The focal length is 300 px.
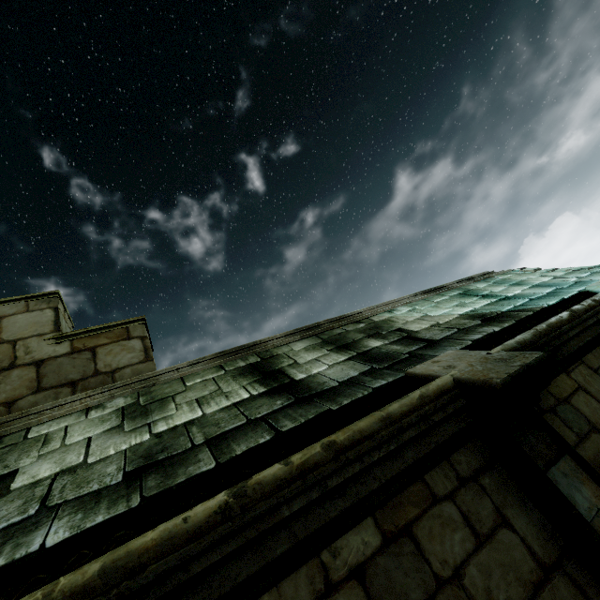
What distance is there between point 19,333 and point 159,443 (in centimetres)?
279

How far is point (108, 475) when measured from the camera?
1.95m

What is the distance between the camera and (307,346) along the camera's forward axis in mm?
3783

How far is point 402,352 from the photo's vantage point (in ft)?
10.5

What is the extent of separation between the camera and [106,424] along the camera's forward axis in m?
2.63

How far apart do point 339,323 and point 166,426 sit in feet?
8.67

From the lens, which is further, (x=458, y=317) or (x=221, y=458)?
(x=458, y=317)

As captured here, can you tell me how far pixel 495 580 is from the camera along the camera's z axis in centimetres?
167

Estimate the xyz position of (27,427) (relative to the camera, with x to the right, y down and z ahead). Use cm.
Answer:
(-245, 114, 270)

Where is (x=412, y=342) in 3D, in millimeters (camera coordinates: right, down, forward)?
(1290, 491, 3455)

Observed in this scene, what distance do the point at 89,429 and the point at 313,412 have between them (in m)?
1.95

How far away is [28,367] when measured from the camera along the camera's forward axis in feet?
11.1

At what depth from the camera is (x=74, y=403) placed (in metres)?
3.09

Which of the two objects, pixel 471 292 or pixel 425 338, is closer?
pixel 425 338

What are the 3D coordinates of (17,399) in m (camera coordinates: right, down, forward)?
(-2.96, 1.05, 3.14)

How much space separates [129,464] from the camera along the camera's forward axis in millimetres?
2031

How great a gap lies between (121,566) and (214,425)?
1.16 metres

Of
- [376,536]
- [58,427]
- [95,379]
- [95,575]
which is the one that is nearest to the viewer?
[95,575]

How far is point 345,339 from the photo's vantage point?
3.87 meters

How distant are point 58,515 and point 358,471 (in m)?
1.71

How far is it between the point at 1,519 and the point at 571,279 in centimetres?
743

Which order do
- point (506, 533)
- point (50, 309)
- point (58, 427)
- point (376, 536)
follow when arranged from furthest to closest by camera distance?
1. point (50, 309)
2. point (58, 427)
3. point (506, 533)
4. point (376, 536)

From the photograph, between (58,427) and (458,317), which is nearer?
(58,427)
